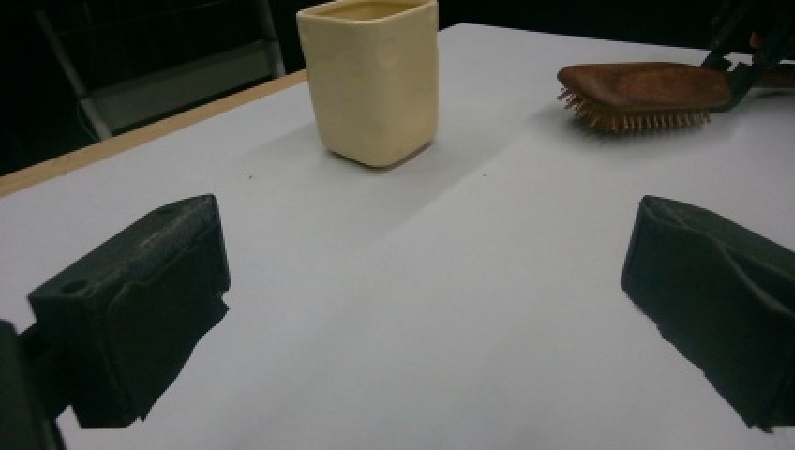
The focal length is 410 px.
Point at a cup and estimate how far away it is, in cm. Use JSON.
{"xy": [368, 38], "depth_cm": 25.6}
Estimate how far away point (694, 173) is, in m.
0.295
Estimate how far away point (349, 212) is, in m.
0.282
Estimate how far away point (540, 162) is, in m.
0.321
